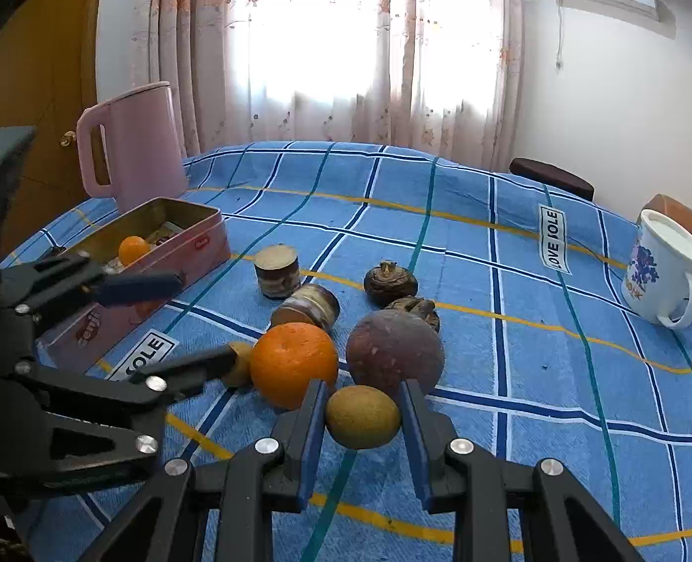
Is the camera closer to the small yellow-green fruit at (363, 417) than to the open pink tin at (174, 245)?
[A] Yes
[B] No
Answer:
A
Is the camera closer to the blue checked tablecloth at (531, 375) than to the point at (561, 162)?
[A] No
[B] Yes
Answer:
B
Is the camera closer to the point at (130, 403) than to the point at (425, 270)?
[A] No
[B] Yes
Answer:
B
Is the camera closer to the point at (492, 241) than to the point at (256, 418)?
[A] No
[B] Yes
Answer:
A
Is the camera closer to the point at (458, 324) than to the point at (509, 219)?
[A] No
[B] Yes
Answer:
B
